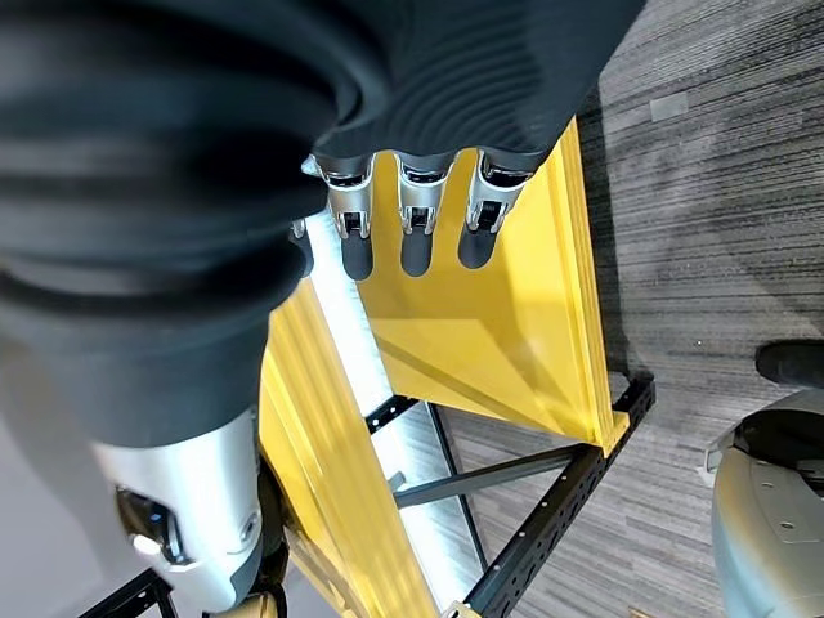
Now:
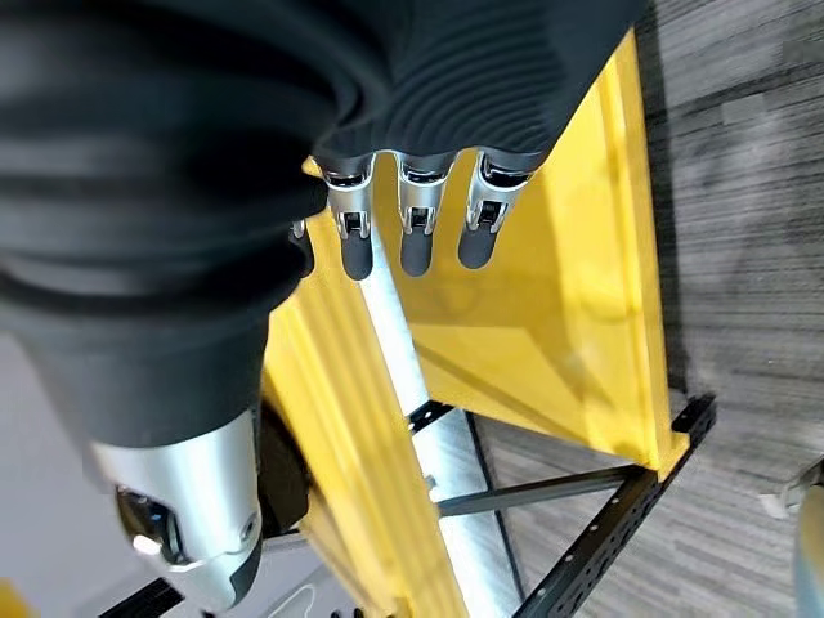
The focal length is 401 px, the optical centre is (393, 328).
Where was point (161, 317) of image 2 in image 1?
on the gripper
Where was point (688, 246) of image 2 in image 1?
[624, 237]
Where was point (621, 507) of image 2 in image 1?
[568, 483]
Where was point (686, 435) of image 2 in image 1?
[627, 414]
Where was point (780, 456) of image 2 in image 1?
[714, 430]
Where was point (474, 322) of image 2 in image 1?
[430, 315]
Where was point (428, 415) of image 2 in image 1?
[392, 410]
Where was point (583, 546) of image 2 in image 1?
[535, 522]
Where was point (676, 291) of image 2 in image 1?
[615, 280]
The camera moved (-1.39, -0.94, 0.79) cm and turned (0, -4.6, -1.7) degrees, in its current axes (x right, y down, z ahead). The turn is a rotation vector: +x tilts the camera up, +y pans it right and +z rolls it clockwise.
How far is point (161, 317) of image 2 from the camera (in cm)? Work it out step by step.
Match in image 1: it moves with the camera, so can't triangulate
Depth by eye: about 5.5 cm
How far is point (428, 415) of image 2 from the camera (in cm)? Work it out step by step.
Match in image 1: (392, 410)
Lens distortion: small
Without the rotation = (392, 410) rotated by (0, 4.6, 1.7) degrees = (422, 411)
Parallax in x = 422 - 428 = -6 px, too small to triangulate
Depth by eye: about 81.0 cm
